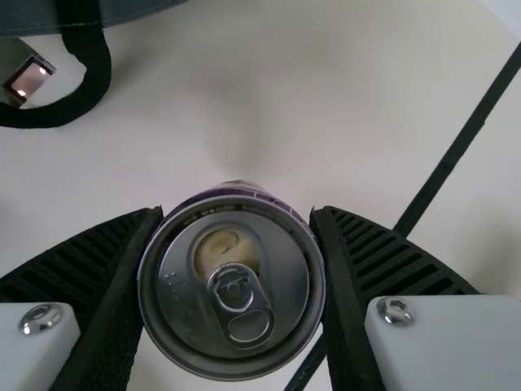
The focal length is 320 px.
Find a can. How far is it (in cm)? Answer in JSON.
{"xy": [232, 278], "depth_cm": 9.2}
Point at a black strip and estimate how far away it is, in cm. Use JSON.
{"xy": [475, 124], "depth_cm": 37.8}
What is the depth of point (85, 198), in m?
0.315
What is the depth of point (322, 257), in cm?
9.6
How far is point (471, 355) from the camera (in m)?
0.055
